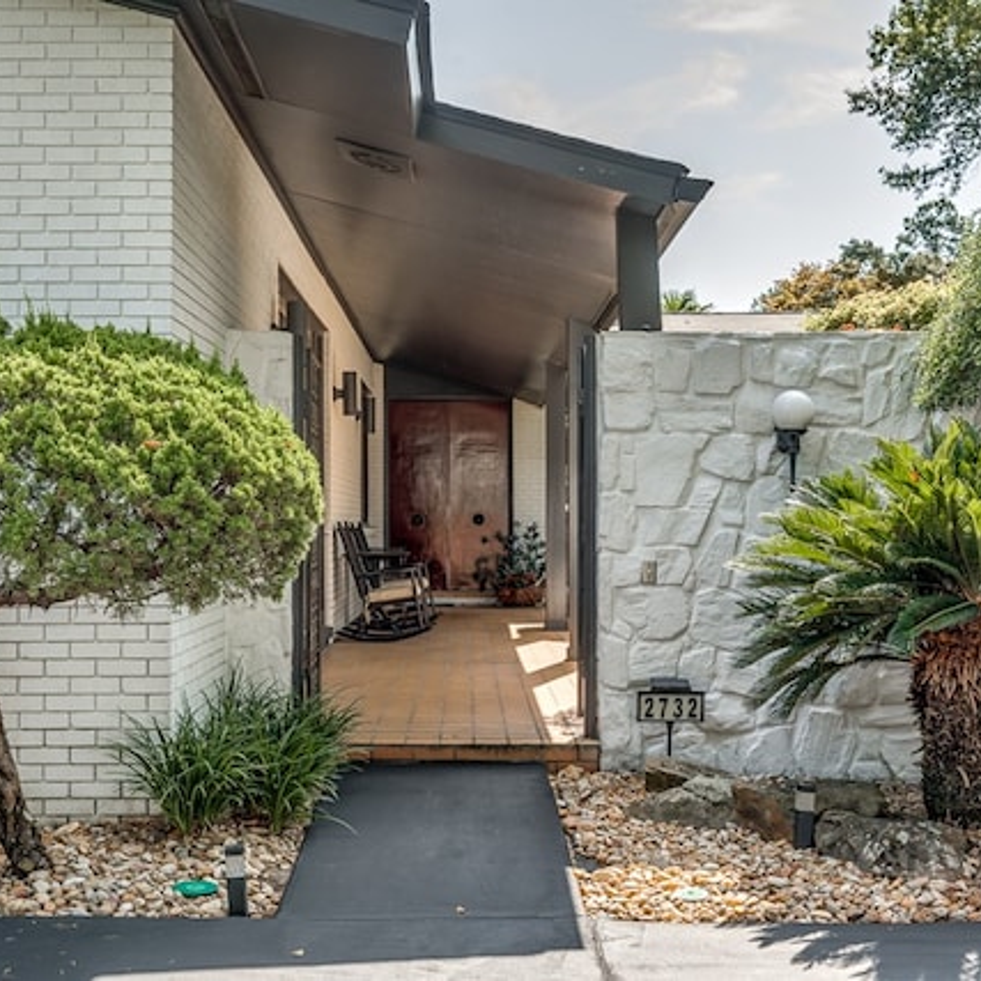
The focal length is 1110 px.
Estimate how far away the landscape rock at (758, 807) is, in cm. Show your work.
Edge pixels: (765, 781), (765, 838)
Real size: about 21.9 cm
Size in the image = 838 - 781 = 57 px
Distance = focal length * real size / size in the image = 1110 * 21.9 / 57 = 426.5 cm
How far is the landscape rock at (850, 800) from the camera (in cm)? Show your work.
Edge pixels: (816, 797), (886, 802)
Real size: about 28.0 cm
Size in the image = sqrt((886 - 816)^2 + (802 - 797)^2) = 70 px
Distance = focal length * real size / size in the image = 1110 * 28.0 / 70 = 444.0 cm
